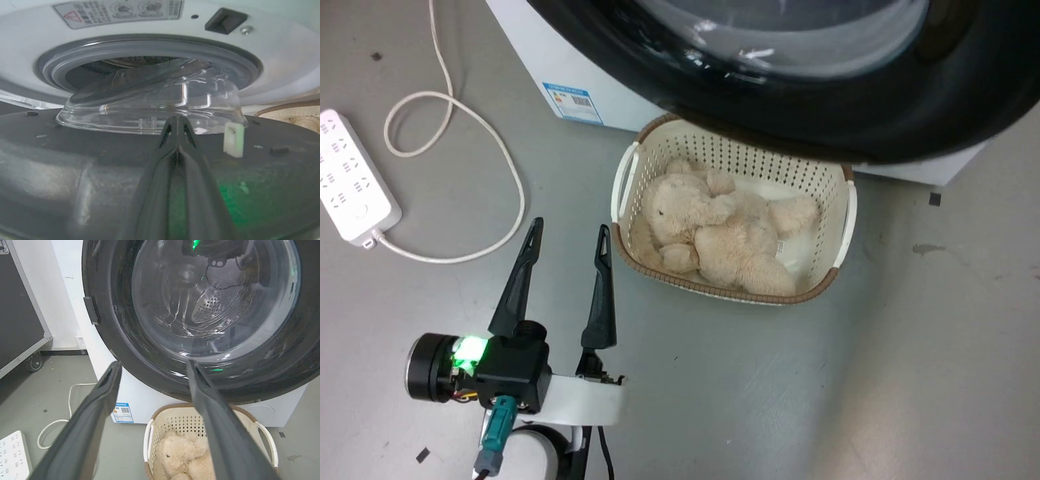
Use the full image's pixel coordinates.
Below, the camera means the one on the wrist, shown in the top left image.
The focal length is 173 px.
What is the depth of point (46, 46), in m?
0.140
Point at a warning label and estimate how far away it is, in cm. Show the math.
Location: (118, 9)
Edge pixels: (59, 17), (183, 4)
Size in the image = sqrt((183 - 59)^2 + (17 - 4)^2) = 125 px
True size ≈ 7.5 cm
Depth = focal length * true size / size in the image = 173 * 7.5 / 125 = 10.4 cm
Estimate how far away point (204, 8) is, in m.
0.098
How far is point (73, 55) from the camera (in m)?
0.151
